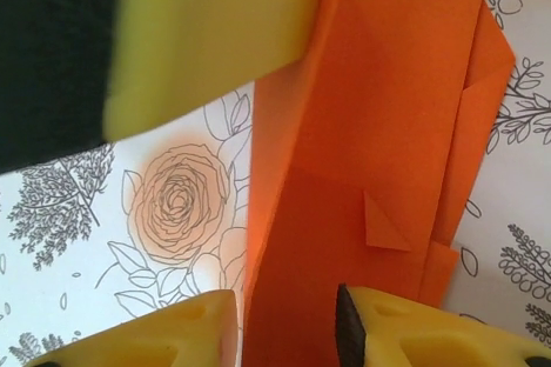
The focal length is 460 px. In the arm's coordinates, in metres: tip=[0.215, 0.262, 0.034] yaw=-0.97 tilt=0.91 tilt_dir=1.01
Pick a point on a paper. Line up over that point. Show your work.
Paper: pixel (397, 64)
Spot straight below the gripper: (305, 308)
Offset right in the picture: about 0.024 m
Offset up in the picture: about 0.056 m
Picture right, in the arm's axes = (cos(yaw), sin(yaw)) = (cos(-0.97), sin(-0.97)) = (0.565, -0.825)
Picture up, in the arm's axes = (-sin(yaw), cos(yaw)) = (0.825, 0.565)
Move = offset right * picture right + offset up * picture up = 0.024 * (0.565, -0.825) + 0.056 * (0.825, 0.565) = (0.060, 0.012) m
Goal = tip + move = (0.215, 0.262) + (0.060, 0.012) = (0.275, 0.274) m
Length of the move = sqrt(0.060^2 + 0.012^2) = 0.061 m
Lined up already (within 0.02 m)? 0.061 >= 0.02, so no
